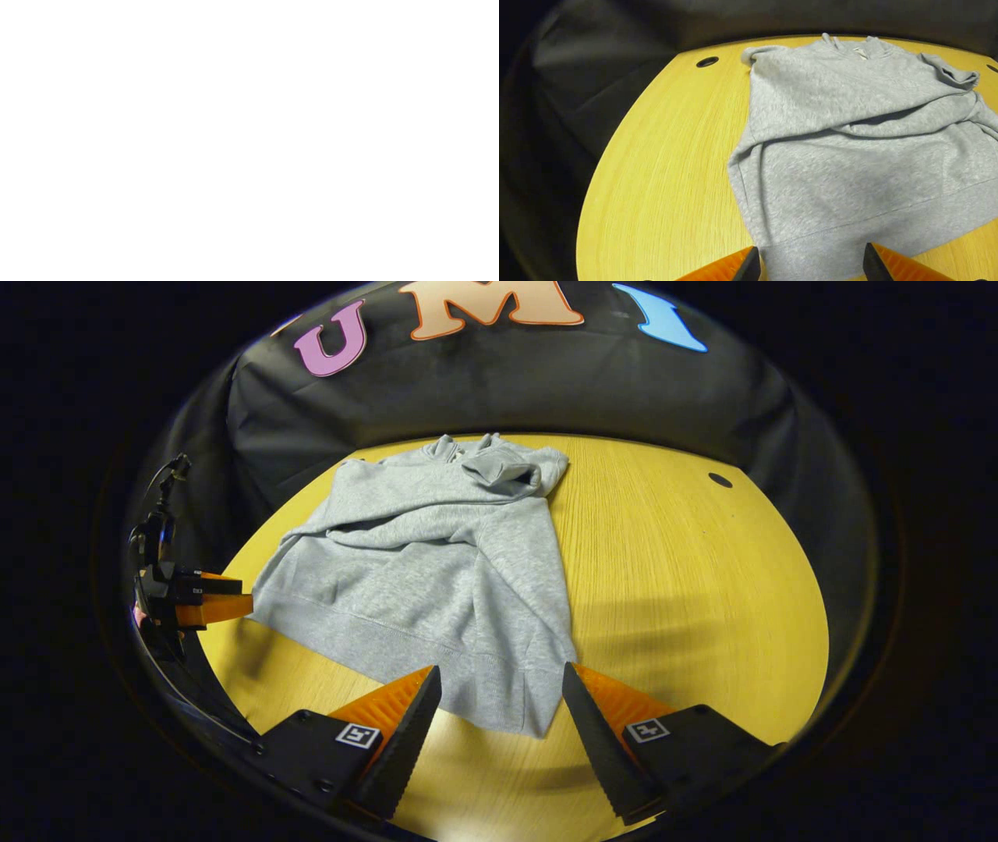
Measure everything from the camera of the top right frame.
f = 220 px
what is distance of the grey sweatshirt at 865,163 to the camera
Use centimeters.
Depth: 18.6 centimeters.
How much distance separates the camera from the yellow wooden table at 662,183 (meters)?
The depth is 0.241 meters.
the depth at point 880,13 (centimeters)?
Somewhere near 37.8 centimeters.
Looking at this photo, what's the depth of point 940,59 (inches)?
It's 9.1 inches away.
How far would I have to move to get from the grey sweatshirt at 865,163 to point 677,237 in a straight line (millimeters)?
204 millimeters
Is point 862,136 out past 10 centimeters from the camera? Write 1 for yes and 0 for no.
1
